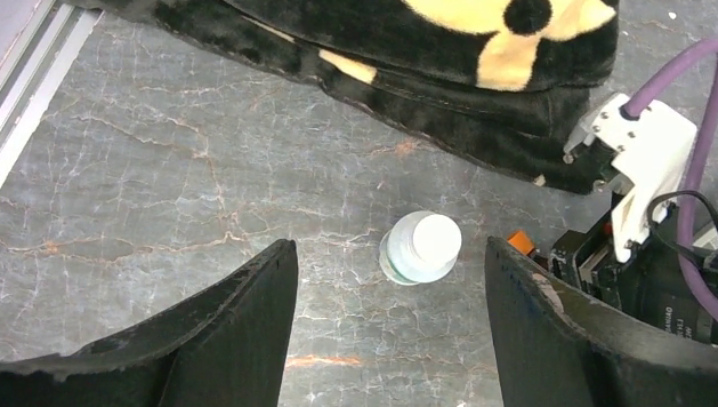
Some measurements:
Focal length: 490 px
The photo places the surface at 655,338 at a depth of 73 millimetres.
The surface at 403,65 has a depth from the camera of 348 millimetres.
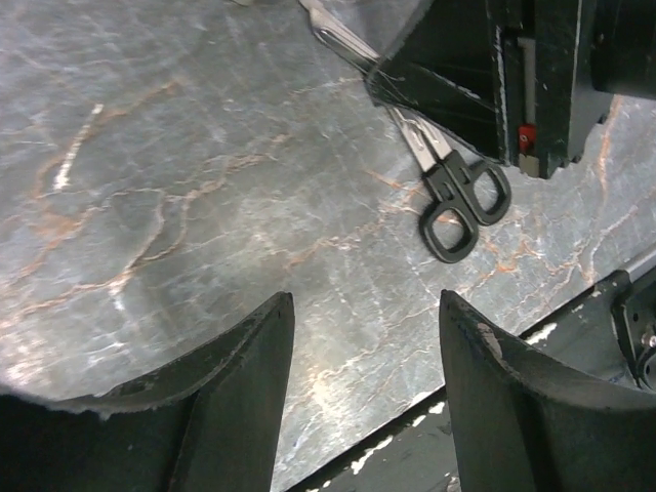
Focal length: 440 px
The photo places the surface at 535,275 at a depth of 249 millimetres.
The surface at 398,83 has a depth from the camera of 183 millimetres.
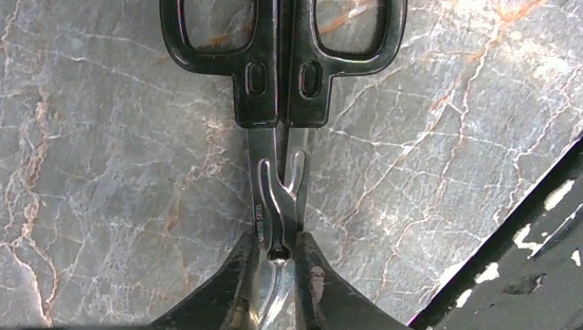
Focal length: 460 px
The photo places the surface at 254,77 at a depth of 129 millimetres.
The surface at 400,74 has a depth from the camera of 133 millimetres.
